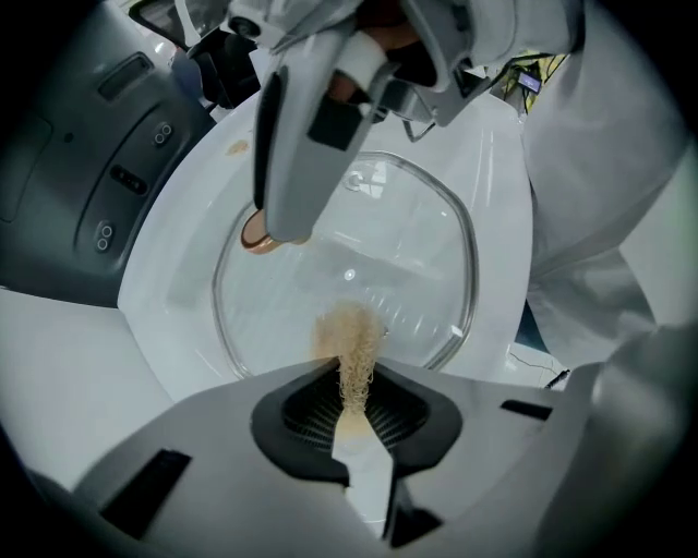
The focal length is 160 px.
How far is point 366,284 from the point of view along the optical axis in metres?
0.172

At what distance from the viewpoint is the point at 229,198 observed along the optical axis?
0.621 ft

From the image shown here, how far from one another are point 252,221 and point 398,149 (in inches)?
11.22

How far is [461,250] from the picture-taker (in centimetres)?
18.5

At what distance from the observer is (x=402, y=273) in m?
0.175

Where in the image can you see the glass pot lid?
[382, 255]

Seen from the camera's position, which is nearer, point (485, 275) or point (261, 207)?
point (261, 207)

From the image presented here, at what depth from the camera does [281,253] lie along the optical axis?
0.655 feet

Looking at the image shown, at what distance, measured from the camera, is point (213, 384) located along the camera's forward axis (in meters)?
0.129

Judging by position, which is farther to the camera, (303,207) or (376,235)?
(376,235)

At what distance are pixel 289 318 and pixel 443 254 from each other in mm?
195

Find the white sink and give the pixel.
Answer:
[153,328]

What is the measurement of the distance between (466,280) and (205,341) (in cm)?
31.8

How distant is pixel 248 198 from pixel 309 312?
197mm

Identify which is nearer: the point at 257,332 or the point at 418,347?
the point at 418,347

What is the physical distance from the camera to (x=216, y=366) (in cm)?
14.2

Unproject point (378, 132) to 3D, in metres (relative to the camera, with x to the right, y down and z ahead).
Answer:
(0.060, -0.291, 0.263)

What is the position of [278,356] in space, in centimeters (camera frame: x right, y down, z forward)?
(-7.7, 8.7, 16.1)

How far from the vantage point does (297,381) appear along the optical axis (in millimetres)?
70
